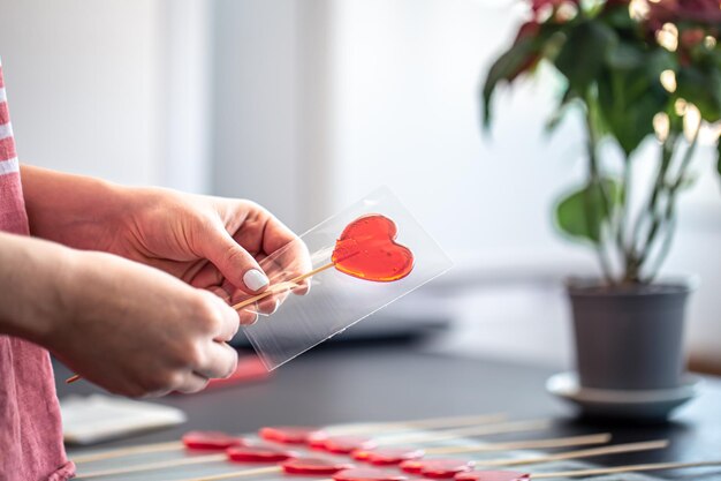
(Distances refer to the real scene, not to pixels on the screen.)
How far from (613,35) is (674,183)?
268 mm

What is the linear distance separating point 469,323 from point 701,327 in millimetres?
971

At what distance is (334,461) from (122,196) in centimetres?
38

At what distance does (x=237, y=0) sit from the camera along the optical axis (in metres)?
3.76

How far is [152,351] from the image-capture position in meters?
0.67

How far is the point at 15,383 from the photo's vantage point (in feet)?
2.86

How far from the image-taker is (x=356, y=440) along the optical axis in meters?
1.14

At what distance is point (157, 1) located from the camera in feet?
9.93

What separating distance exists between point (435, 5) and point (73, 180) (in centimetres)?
301

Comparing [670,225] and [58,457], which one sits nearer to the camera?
[58,457]

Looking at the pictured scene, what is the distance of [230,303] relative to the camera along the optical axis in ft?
3.14

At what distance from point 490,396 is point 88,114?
5.96 feet

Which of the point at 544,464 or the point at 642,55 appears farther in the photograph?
the point at 642,55

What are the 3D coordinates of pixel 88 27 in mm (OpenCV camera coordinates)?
(-836, -654, 2828)

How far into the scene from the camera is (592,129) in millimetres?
1409

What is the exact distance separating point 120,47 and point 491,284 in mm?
1918

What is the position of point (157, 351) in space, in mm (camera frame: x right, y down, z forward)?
(-149, 81, 675)

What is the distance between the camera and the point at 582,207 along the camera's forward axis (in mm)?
1444

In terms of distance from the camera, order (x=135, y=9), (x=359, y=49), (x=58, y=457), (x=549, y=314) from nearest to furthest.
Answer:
1. (x=58, y=457)
2. (x=135, y=9)
3. (x=359, y=49)
4. (x=549, y=314)

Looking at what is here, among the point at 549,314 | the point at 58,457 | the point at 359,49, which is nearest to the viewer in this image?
the point at 58,457

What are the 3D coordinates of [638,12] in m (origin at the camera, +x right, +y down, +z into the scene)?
(0.41, -0.33, 1.34)

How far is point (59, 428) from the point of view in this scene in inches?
35.9
